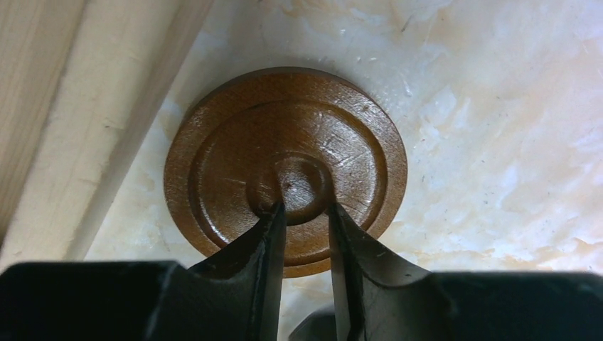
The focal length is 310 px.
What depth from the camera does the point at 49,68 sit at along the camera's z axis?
0.355 ft

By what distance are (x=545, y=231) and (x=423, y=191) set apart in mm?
94

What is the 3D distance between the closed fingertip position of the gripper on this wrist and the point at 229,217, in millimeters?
37

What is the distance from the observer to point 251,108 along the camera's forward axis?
125 millimetres

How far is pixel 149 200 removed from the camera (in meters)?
0.15

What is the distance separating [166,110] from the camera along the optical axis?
0.414 ft

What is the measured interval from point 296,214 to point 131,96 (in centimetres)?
9.5

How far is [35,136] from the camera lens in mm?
120

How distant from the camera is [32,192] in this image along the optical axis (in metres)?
0.08

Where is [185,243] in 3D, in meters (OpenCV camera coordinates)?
(-0.064, 0.039, 0.162)

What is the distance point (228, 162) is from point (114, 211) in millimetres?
64

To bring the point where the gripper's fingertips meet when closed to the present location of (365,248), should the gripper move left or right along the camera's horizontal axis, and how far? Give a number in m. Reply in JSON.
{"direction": "right", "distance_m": 0.017}

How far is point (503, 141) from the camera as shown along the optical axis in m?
0.15

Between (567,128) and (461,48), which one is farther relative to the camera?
(567,128)

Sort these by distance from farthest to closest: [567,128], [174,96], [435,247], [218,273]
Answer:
[435,247] → [567,128] → [174,96] → [218,273]

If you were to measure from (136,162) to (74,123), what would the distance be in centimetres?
6.6

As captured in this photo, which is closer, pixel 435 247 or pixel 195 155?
pixel 195 155

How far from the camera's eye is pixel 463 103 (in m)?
0.14

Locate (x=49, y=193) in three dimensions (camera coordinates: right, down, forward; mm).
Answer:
(-70, 6, 82)

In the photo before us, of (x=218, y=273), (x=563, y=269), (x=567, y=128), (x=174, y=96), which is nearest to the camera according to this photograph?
(x=218, y=273)

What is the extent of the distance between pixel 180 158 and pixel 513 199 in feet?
0.58

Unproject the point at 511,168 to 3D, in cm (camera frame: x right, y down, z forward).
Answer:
(10.9, -0.1, 16.1)

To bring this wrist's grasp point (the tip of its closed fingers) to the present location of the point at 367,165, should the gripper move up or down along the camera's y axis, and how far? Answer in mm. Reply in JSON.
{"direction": "up", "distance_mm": 21}

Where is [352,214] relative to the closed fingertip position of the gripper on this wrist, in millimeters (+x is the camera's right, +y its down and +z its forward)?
(23, 3, 4)

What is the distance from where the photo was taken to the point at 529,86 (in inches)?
5.47

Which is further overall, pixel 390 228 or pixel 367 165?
pixel 390 228
